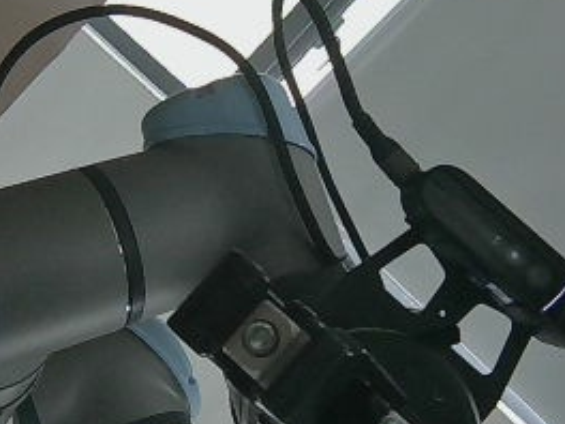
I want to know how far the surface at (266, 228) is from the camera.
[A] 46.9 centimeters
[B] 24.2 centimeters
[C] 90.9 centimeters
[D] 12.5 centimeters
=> [A]
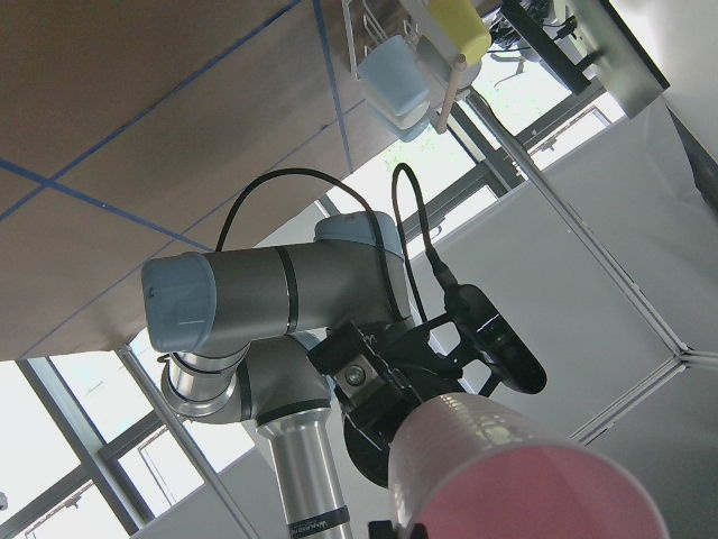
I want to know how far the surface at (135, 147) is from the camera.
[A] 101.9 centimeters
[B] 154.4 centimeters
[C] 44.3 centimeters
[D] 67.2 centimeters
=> [D]
